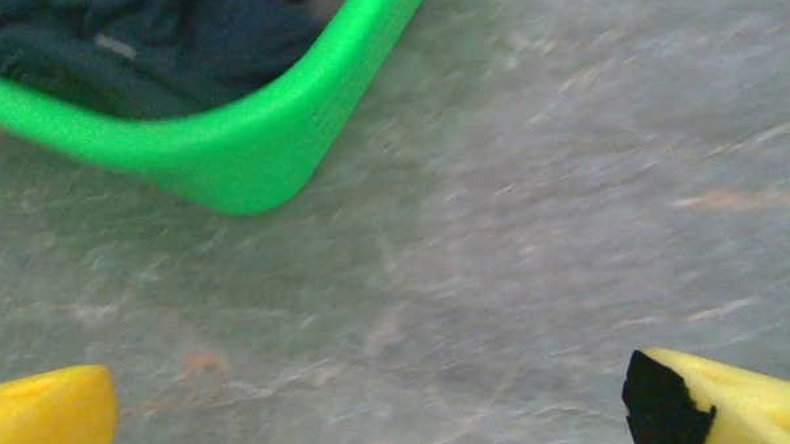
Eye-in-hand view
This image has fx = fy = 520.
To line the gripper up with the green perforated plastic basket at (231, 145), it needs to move 1.6 inches left.
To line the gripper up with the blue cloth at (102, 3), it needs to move 4.9 inches left.
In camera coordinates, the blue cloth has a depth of 9.3 inches.
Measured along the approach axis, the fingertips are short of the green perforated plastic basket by 2.9 inches.
